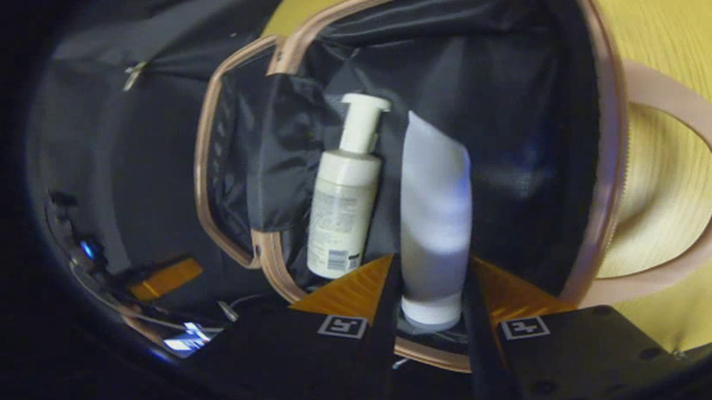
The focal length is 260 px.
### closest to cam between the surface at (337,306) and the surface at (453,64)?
the surface at (337,306)

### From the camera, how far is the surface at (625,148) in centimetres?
6 cm

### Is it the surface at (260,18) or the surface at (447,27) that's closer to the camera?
the surface at (447,27)

